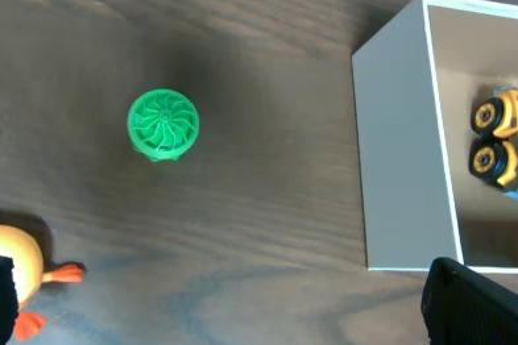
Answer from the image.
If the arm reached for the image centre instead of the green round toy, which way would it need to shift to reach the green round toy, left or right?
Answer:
Left
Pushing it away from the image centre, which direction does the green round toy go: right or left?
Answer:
Left
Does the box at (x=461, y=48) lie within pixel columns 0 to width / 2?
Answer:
No
